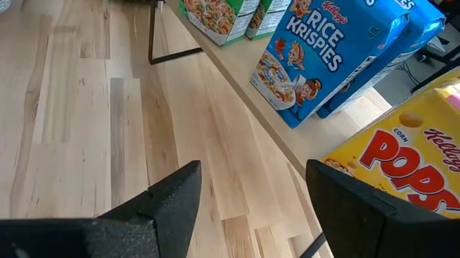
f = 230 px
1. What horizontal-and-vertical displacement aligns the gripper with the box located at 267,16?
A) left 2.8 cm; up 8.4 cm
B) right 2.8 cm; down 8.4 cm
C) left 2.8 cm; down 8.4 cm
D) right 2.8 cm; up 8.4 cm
D) right 2.8 cm; up 8.4 cm
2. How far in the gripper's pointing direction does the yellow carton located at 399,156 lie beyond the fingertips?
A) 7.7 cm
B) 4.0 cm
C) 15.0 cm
B) 4.0 cm
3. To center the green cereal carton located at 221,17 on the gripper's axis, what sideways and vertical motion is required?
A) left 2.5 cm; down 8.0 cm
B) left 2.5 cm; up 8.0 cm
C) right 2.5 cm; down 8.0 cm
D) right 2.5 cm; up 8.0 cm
B) left 2.5 cm; up 8.0 cm
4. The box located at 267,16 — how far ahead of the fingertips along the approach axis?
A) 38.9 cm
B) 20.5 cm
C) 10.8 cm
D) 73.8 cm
B) 20.5 cm
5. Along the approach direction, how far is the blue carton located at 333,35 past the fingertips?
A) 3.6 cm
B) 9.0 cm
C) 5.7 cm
B) 9.0 cm
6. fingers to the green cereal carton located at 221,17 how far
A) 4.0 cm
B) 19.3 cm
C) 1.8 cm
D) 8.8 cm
B) 19.3 cm
